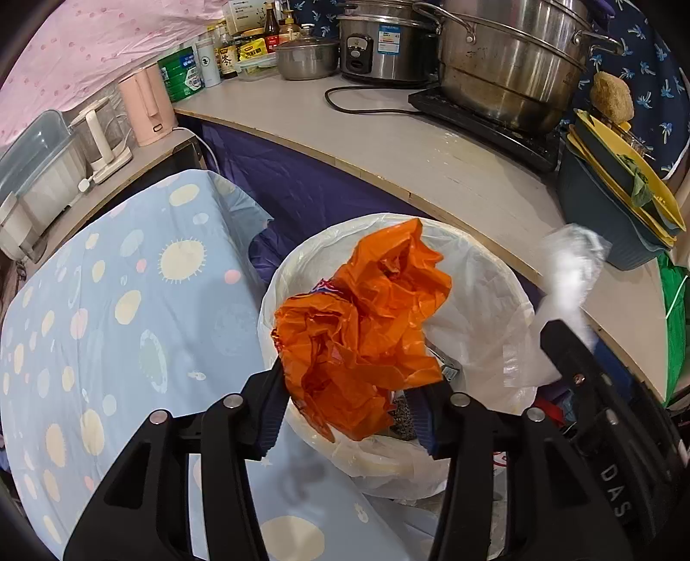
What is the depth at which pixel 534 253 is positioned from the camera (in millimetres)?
239

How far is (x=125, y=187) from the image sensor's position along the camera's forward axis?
452mm

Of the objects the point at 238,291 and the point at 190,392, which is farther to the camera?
the point at 238,291

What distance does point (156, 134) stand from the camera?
53.2 cm

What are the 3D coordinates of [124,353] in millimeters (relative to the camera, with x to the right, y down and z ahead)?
(-240, 79, 206)

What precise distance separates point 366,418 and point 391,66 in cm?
66.5

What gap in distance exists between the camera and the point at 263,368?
0.217 meters

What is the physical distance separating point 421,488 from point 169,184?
1.785ft

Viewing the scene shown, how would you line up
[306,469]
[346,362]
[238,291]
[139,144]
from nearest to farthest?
[346,362], [306,469], [238,291], [139,144]

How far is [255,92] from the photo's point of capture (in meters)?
0.522

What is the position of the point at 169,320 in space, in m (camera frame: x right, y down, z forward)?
(-0.185, 0.042, 0.232)

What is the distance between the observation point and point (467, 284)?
28.8cm

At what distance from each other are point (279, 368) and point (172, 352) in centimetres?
19.7

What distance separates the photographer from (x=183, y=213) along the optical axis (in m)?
0.317

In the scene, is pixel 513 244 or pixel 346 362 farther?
pixel 513 244

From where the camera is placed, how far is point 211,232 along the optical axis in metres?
0.302

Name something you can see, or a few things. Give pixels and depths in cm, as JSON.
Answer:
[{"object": "blue dotted cloth", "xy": [130, 311], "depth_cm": 23.2}, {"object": "lined trash bin", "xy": [487, 276], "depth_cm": 25.7}]

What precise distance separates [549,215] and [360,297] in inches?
13.73
